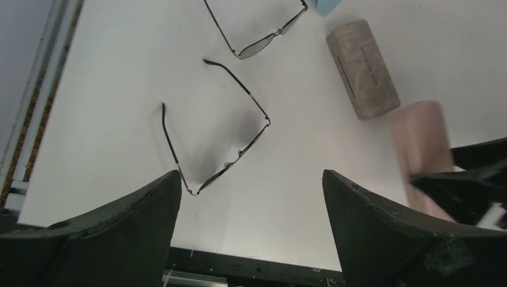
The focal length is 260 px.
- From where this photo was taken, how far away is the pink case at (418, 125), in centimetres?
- Approximately 29.9 centimetres
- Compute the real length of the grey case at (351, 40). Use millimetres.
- Approximately 157 millimetres
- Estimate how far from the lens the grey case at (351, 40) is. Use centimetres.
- Approximately 41.5 centimetres
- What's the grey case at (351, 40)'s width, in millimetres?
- Approximately 72 millimetres
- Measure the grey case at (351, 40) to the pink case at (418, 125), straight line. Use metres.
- Approximately 0.190 metres
